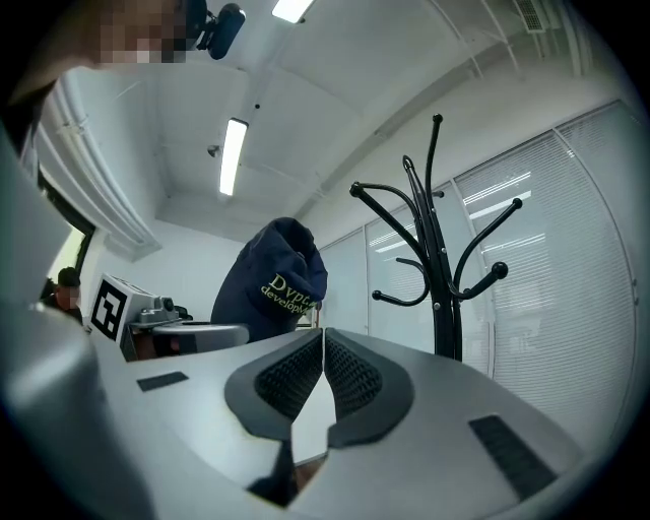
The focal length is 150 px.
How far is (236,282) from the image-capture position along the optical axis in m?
0.17

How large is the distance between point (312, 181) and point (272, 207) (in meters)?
1.14

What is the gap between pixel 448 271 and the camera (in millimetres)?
211

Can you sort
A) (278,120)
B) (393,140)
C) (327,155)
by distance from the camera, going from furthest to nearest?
(327,155) > (393,140) > (278,120)

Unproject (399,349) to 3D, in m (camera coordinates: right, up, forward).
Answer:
(0.038, -0.048, 0.068)

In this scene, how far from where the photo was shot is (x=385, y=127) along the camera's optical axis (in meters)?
1.57

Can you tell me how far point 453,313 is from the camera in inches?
7.52

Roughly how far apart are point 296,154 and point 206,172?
1533 millimetres

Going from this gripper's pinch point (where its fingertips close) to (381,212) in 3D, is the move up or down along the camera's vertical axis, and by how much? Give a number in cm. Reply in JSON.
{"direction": "up", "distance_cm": 11.4}

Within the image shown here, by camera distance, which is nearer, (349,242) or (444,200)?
(444,200)

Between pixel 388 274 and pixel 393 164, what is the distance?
4.407ft

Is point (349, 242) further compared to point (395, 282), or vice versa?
point (349, 242)

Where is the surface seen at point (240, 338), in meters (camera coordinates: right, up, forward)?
(-0.091, -0.087, 0.139)

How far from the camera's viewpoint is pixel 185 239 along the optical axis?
2.13 m

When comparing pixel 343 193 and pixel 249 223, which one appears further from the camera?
pixel 249 223

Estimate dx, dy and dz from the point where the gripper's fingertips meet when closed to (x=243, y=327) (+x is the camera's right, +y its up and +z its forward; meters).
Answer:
(-0.084, -0.024, 0.041)

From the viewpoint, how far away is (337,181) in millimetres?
2508

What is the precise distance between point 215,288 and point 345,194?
2727mm

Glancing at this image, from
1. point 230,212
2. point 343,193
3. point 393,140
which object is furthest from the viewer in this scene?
point 230,212

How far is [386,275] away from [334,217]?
133.5 cm

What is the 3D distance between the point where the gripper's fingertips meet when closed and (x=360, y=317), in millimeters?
1693

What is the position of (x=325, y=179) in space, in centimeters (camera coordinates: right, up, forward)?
(-1.6, 125.5, 232.2)

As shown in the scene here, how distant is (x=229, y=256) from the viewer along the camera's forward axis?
258.9 cm

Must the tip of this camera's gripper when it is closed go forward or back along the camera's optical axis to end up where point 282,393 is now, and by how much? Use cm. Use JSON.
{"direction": "back", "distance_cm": 4.8}

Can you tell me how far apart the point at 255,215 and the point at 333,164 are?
1.97 metres

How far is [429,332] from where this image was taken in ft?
3.39

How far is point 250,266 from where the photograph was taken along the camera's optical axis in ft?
0.56
